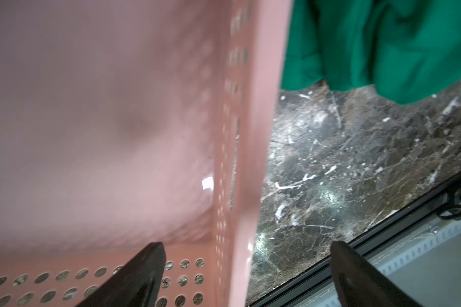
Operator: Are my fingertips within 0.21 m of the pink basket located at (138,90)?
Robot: yes
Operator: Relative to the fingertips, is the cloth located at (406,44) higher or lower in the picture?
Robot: higher
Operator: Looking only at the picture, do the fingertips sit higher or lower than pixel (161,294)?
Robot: higher
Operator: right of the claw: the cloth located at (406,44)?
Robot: yes
